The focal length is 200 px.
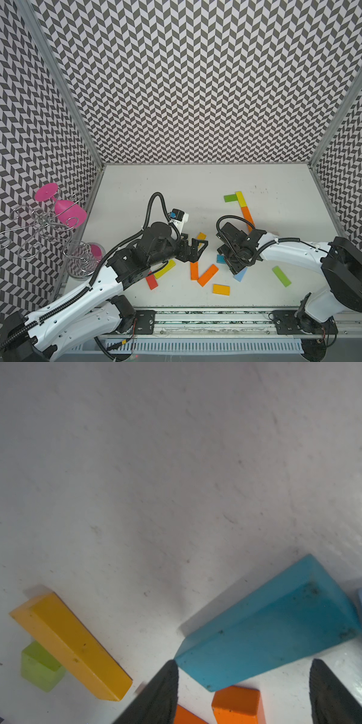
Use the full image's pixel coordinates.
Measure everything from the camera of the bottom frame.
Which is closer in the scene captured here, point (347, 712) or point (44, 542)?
point (347, 712)

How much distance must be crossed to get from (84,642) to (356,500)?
0.591 ft

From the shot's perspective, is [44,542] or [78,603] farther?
[78,603]

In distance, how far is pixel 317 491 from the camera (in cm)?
5.6

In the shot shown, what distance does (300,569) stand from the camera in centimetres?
6.6

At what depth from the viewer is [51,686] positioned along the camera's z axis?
0.730 ft

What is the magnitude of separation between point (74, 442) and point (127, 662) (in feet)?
0.482

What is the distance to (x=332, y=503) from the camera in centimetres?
5.6

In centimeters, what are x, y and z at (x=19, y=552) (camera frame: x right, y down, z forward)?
(-9.2, 0.5, 14.8)

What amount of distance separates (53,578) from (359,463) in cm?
16.6

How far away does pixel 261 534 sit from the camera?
0.234 feet

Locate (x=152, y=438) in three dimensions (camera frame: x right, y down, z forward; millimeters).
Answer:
(-9, -33, 74)

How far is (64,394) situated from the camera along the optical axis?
0.270 feet

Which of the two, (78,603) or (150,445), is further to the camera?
(78,603)

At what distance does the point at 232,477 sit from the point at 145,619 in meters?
0.098

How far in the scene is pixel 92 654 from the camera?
16.4cm

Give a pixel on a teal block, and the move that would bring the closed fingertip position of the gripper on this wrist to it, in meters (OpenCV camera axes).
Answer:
(269, 622), offset (0.007, -0.024, -0.015)

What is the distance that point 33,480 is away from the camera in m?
0.111
